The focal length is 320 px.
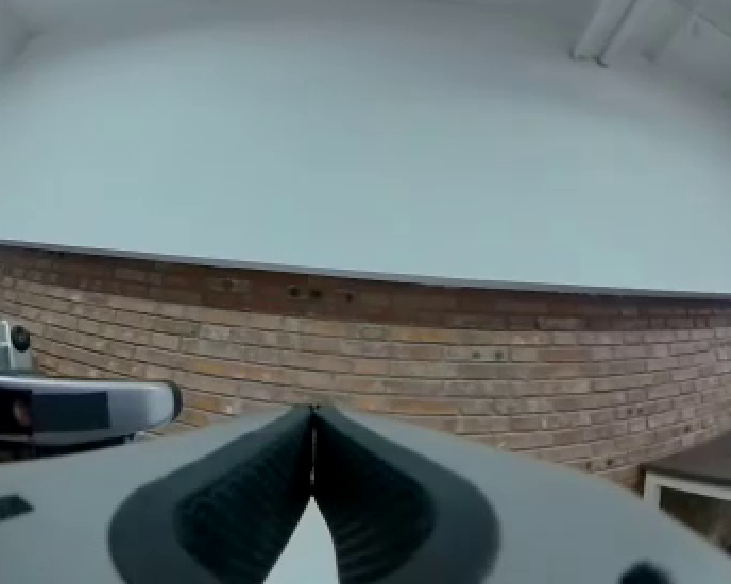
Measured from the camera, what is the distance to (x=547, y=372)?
1.112 metres

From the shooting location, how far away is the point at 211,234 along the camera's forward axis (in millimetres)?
973

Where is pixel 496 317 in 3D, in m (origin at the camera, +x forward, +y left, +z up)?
(1.144, -0.468, -0.096)

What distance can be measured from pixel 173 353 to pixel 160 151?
789 millimetres

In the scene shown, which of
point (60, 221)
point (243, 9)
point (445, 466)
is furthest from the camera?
point (243, 9)

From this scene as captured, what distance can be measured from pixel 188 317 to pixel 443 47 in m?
1.672

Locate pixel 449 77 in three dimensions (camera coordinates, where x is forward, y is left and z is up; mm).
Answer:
(1255, -407, 947)

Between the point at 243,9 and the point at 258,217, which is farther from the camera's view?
the point at 243,9

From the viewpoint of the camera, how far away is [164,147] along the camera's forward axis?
103.4 centimetres

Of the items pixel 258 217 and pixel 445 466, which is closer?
pixel 445 466

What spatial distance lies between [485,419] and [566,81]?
5.394 ft

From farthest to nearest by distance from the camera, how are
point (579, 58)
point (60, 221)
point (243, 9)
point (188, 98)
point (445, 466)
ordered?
1. point (579, 58)
2. point (243, 9)
3. point (188, 98)
4. point (60, 221)
5. point (445, 466)

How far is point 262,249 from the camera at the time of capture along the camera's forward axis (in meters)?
0.980

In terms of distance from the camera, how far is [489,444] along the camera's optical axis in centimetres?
104.1

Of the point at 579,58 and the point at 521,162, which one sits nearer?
the point at 521,162

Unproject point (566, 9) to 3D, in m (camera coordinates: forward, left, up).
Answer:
(1.419, -1.335, 1.681)

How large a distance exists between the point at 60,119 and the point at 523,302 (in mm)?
2268

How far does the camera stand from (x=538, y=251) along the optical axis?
1.078 metres

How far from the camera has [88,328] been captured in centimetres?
97.8

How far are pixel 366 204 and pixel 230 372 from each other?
728mm

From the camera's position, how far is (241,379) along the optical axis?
1011 mm

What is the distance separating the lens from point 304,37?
124.8 cm

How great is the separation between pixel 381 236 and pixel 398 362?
0.416 meters
